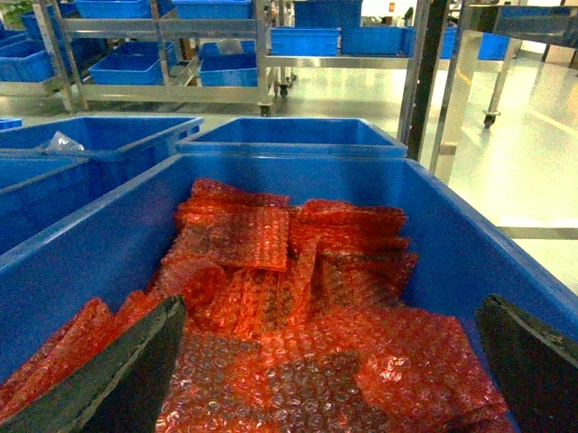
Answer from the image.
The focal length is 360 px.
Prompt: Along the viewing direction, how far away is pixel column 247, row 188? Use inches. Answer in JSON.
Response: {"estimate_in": 21.2}

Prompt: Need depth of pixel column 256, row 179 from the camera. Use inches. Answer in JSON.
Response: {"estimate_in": 21.1}

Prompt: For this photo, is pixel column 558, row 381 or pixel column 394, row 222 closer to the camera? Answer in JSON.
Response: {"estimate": "pixel column 558, row 381"}

